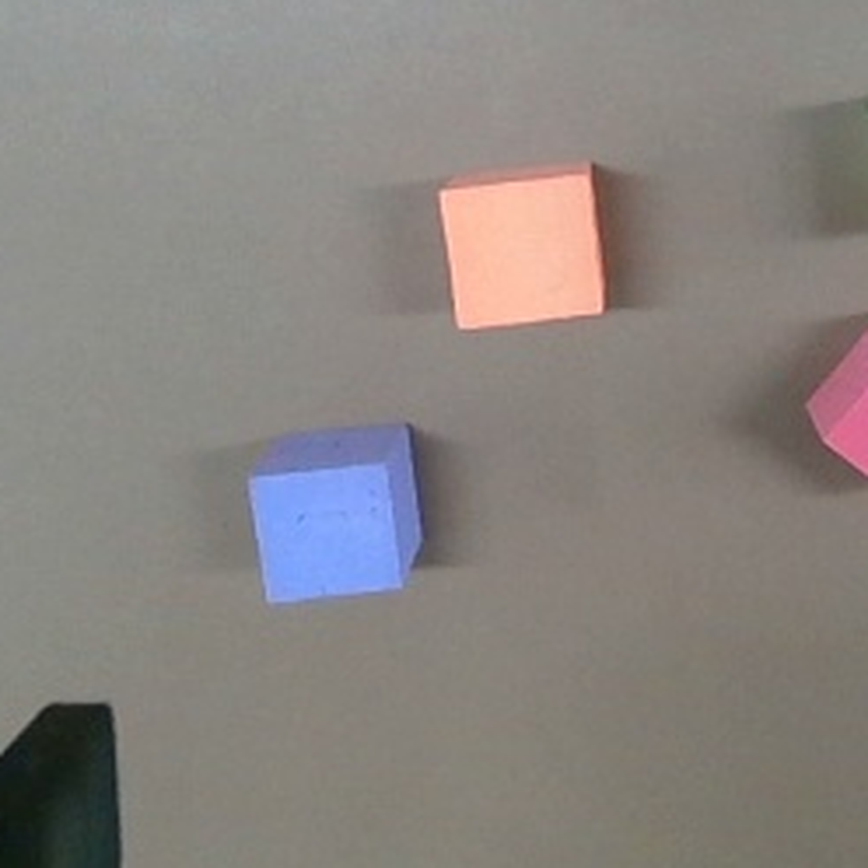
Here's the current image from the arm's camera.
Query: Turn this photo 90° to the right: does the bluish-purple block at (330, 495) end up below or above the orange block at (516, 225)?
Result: above
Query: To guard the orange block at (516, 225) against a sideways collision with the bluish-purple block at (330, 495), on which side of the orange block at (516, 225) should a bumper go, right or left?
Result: left
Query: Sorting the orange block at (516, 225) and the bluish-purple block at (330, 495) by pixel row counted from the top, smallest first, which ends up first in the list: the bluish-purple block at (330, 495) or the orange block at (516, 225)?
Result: the orange block
